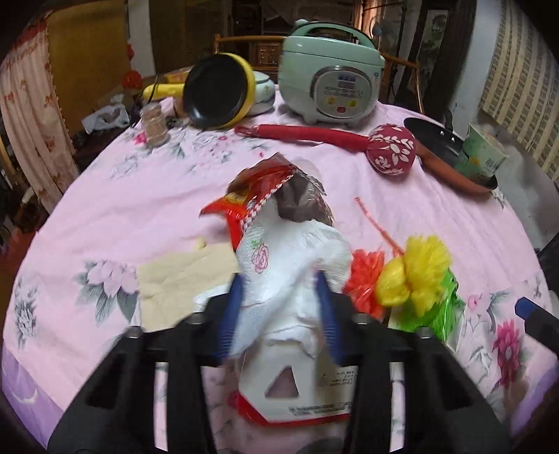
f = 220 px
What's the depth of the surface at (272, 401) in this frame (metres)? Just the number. 0.091
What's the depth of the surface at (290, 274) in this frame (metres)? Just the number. 0.108
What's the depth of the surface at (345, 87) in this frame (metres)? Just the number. 0.306
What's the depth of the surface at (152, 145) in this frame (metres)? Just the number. 0.331
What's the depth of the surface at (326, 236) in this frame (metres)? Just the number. 0.116
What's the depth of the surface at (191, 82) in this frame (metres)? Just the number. 0.328
